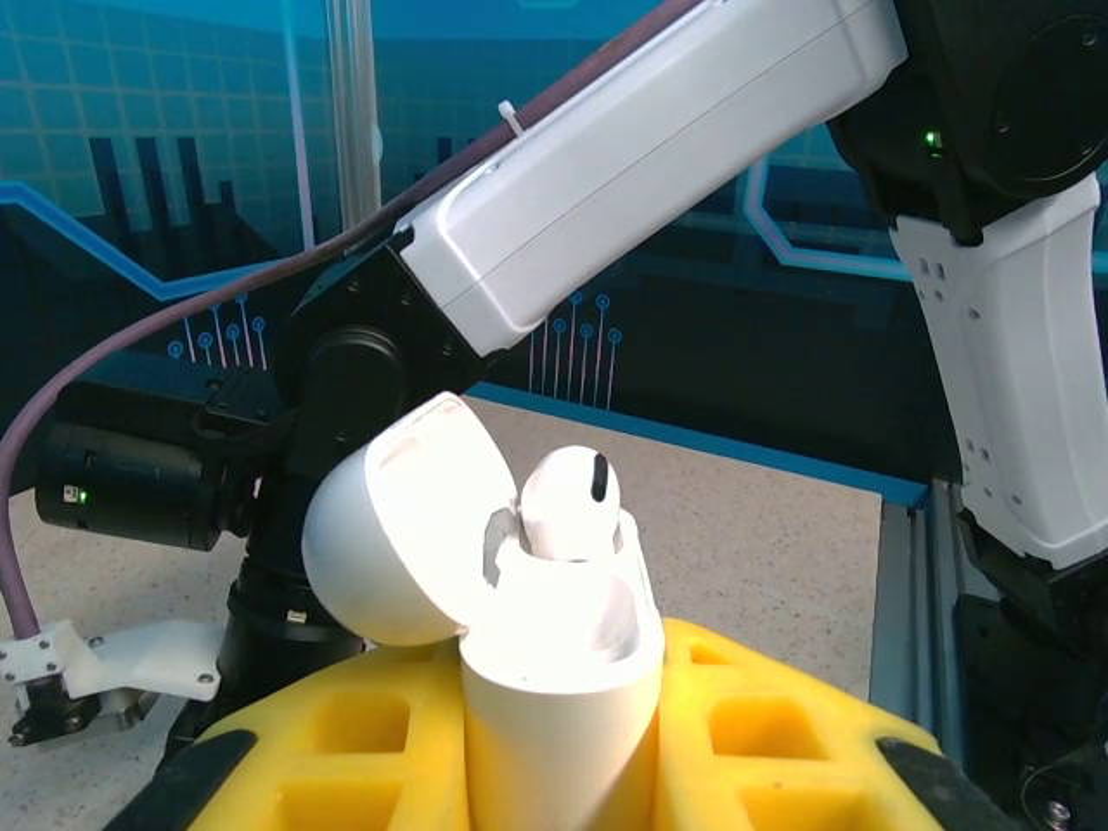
> How far off is the white earbud from whoever took this picture?
a) 0.095 meters
b) 0.054 meters
a
> What does the white earbud measure across? [m]
0.014 meters.
